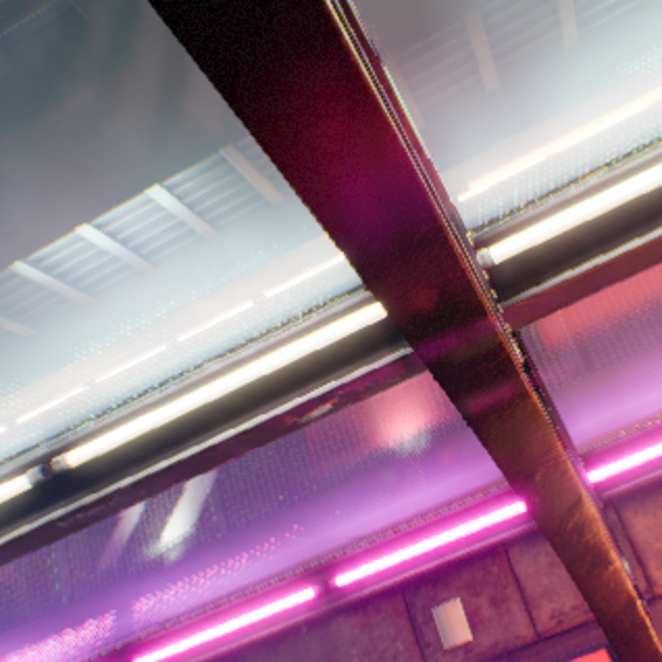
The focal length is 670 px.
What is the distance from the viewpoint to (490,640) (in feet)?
20.8

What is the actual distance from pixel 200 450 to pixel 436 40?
11.9m

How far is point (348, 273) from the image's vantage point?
16.5 m

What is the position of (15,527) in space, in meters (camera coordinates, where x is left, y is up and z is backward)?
(1.80, -1.17, -4.16)

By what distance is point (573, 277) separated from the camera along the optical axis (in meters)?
3.05

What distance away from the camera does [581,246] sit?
3210 millimetres

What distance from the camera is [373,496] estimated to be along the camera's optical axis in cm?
746

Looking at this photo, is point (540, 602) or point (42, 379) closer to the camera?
point (540, 602)

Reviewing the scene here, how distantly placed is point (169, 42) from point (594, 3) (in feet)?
28.0

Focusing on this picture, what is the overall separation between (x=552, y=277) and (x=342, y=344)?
3.80 feet

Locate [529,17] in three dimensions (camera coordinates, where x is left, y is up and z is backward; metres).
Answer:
(-3.97, 6.09, -13.17)

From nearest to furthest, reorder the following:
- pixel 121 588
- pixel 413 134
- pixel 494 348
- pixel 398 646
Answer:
1. pixel 494 348
2. pixel 413 134
3. pixel 398 646
4. pixel 121 588

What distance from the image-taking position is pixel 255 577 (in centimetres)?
776

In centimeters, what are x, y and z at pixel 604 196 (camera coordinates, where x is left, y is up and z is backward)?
(-126, 61, -295)

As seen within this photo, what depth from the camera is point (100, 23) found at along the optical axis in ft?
36.5

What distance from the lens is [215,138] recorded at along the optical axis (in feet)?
39.3

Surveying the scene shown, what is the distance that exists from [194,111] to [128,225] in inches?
197

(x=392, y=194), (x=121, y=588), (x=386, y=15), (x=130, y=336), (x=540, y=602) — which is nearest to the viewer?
(x=392, y=194)

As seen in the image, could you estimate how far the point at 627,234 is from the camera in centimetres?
313

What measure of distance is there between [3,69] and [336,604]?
386 inches

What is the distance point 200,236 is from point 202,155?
431 centimetres

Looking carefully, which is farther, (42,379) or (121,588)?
(42,379)

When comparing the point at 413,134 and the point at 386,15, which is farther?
the point at 386,15
